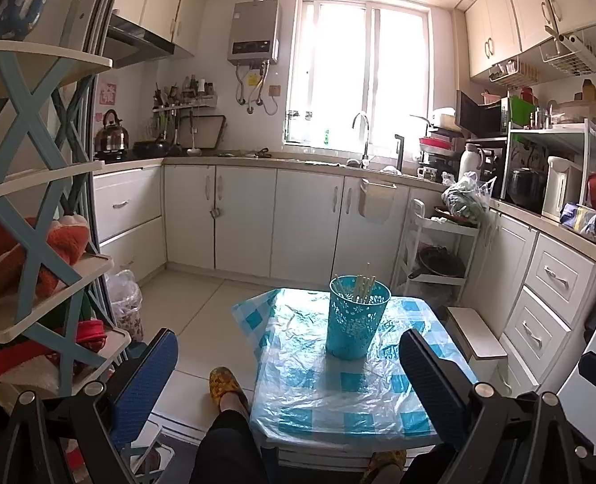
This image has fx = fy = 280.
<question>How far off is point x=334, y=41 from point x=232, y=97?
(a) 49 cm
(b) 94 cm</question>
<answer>b</answer>
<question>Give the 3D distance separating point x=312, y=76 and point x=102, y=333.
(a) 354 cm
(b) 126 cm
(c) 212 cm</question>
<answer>c</answer>
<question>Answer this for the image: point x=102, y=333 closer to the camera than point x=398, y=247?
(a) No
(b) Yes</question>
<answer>b</answer>
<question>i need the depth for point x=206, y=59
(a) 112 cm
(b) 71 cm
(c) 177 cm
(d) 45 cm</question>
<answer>c</answer>
